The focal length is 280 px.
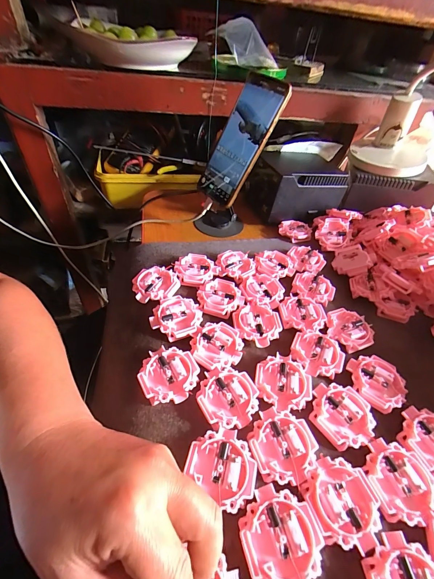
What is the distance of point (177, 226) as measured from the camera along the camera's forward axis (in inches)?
17.51

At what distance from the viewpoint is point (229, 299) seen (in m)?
0.32

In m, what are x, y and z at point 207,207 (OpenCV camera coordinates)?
(-0.015, -0.126, 0.422)

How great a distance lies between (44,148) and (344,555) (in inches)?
24.09

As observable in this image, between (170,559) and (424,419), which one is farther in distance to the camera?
(424,419)

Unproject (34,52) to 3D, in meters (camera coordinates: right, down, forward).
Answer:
(-0.259, -0.336, 0.390)

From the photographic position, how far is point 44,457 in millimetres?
159

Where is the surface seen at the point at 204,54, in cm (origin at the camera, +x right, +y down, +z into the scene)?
(-3.0, -56.8, 66.5)

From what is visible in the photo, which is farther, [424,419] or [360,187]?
[360,187]

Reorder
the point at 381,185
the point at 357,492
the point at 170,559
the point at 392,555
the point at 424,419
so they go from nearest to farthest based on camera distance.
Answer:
the point at 170,559
the point at 392,555
the point at 357,492
the point at 424,419
the point at 381,185

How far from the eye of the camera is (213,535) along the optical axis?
0.493 feet

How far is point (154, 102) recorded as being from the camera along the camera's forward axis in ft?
1.40

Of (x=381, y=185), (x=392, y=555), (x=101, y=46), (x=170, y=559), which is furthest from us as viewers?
(x=381, y=185)

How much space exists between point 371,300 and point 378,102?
411mm

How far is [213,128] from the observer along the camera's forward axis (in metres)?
0.53

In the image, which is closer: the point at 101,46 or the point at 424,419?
the point at 424,419

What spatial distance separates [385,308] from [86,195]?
22.88 inches

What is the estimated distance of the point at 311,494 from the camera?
0.659 feet

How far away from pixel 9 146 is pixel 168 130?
1.027 ft

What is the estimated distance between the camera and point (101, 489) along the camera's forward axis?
5.48 inches

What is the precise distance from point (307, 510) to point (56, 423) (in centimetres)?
18.4

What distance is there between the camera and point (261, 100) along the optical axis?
363mm

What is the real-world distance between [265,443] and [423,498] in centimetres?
12.1
